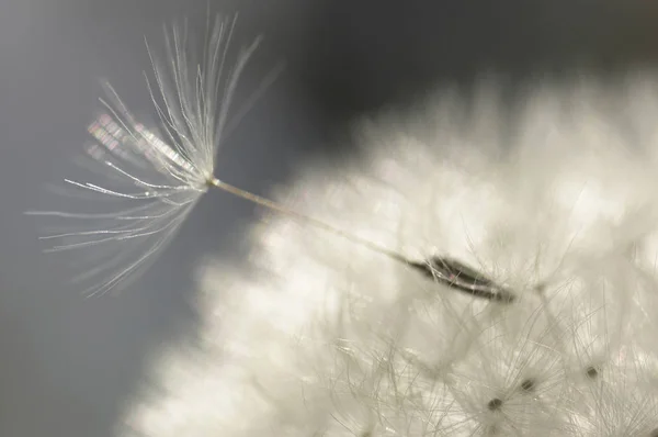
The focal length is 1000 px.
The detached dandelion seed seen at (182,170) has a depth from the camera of 3.5 centimetres.
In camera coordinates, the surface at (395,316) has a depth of 3.1 centimetres.
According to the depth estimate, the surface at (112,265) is 3.6 centimetres from the camera.
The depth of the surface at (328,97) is 3.8 centimetres.
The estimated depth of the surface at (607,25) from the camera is 3.7 centimetres.
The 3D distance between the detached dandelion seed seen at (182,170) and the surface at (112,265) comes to 0.5 centimetres.
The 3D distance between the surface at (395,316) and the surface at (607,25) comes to 1.4 centimetres.
